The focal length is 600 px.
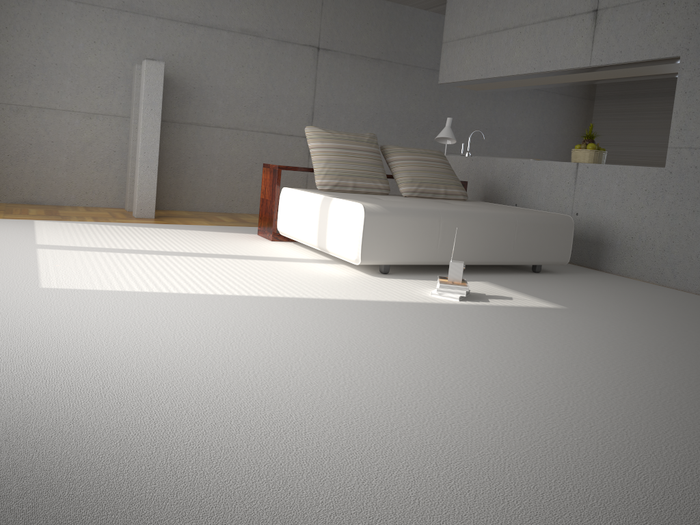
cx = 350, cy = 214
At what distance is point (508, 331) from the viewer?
3.19 m

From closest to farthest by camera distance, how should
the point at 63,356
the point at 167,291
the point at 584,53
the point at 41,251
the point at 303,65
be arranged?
the point at 63,356 → the point at 167,291 → the point at 41,251 → the point at 584,53 → the point at 303,65

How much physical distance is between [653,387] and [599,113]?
9196 mm

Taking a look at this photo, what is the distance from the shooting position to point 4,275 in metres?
3.38

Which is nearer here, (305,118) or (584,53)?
(584,53)

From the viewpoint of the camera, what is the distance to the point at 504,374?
2488 millimetres

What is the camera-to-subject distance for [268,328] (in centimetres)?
283

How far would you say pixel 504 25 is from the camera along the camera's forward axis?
706cm

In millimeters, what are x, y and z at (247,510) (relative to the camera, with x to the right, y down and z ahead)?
(-232, 675, 1374)

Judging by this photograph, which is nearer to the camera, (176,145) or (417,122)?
(176,145)

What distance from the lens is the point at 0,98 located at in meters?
6.57

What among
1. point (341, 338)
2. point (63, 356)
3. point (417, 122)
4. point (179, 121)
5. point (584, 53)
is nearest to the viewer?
point (63, 356)

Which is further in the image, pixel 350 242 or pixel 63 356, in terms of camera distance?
pixel 350 242

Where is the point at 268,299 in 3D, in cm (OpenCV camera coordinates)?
(-46, 48, 340)

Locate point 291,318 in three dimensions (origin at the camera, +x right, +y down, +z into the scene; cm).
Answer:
(-29, 52, 305)

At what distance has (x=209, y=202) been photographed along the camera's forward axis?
7.78 m

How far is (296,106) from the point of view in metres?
8.18

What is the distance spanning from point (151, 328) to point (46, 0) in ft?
18.0

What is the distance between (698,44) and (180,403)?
5.03 metres

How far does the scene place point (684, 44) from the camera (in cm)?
511

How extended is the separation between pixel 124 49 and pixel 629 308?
6.02 metres

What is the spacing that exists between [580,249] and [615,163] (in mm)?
5158

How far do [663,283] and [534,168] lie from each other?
1.88m
